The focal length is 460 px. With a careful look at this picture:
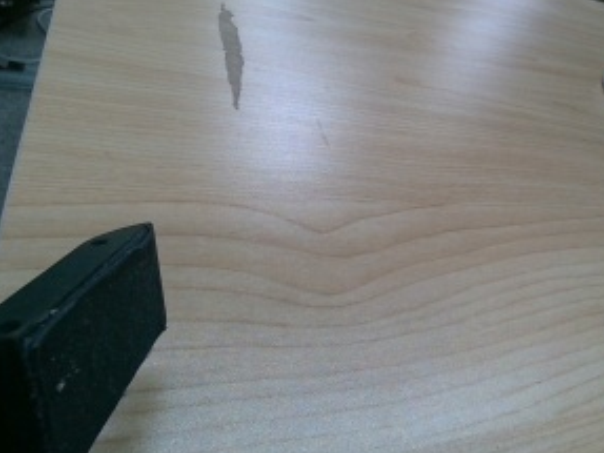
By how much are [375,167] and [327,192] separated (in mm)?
30

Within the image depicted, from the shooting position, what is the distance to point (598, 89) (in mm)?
315

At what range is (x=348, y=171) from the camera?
180mm

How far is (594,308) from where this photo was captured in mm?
163

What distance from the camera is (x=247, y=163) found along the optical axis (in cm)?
16.9

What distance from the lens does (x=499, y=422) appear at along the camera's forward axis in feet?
0.405

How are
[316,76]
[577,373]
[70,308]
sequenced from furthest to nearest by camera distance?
[316,76]
[577,373]
[70,308]

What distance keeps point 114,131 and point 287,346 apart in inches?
3.83

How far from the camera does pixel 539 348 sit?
144 millimetres

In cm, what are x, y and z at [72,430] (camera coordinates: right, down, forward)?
(-3.3, 2.9, 6.8)

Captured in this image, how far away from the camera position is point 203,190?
6.11 inches

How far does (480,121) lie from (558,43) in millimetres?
197

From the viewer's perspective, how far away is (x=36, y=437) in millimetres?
62

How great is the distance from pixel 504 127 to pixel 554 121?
0.157 ft

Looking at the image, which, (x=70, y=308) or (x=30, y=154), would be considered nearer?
(x=70, y=308)

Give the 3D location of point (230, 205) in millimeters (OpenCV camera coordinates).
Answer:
(-23, -7, 154)

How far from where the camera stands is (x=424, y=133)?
0.213 metres

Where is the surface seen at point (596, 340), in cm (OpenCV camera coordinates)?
(10.4, 4.0, 15.2)

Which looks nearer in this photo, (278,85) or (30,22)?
(278,85)

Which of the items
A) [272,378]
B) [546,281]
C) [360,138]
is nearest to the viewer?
[272,378]

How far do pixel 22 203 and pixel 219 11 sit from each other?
15.3 centimetres

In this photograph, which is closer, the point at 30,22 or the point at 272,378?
the point at 272,378

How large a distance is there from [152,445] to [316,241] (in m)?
0.076
